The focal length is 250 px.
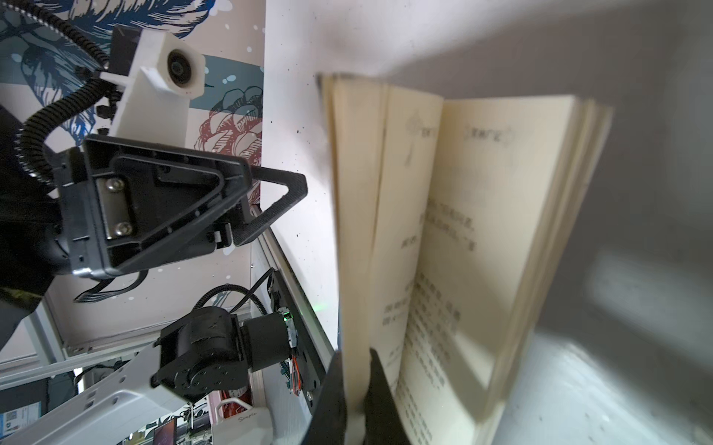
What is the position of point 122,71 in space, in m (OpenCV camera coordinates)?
(-0.148, -0.088, 0.159)

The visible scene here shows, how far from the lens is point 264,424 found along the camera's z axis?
20.67 inches

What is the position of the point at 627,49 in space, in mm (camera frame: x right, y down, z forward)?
(81, -47, 74)

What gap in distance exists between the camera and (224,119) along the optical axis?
0.486m

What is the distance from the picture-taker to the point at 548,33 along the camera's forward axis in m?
0.089

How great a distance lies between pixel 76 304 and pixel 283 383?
0.443 m

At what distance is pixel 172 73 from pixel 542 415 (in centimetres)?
27.1

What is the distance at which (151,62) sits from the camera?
0.156m

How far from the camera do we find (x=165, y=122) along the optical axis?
0.592ft

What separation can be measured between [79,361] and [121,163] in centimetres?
65.7

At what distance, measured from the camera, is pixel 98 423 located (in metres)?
0.243

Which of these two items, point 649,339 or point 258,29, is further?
point 258,29

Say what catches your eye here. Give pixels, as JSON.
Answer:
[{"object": "fanned pages", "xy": [463, 230]}]

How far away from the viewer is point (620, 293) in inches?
3.20

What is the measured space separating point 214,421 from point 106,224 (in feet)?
1.988

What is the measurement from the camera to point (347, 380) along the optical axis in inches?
2.78

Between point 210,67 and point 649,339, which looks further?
point 210,67

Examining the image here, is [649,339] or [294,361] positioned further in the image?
[294,361]
